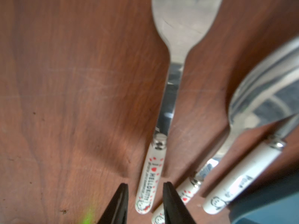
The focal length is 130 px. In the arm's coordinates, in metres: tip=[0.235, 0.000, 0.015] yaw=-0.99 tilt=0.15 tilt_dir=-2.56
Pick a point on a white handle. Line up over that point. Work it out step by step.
White handle: pixel (147, 184)
Where the gripper would land: (148, 183)
Gap right in the image ≈ -0.001 m
Gap up in the image ≈ 0.006 m
Image right, in the arm's axes = (cos(yaw), sin(yaw)) = (cos(-0.99), sin(-0.99)) = (0.549, -0.836)
Image up, in the arm's axes = (-sin(yaw), cos(yaw)) = (0.836, 0.549)
Move = gap right × image right + gap up × image up = -0.001 × (0.549, -0.836) + 0.006 × (0.836, 0.549) = (0.004, 0.004) m
Target = tip + move = (0.235, 0.000) + (0.004, 0.004) = (0.239, 0.004) m
Length of the move = √(0.004² + 0.004²) = 0.006 m
Lined up before moving (within 0.02 m)? 0.006 < 0.02, so yes
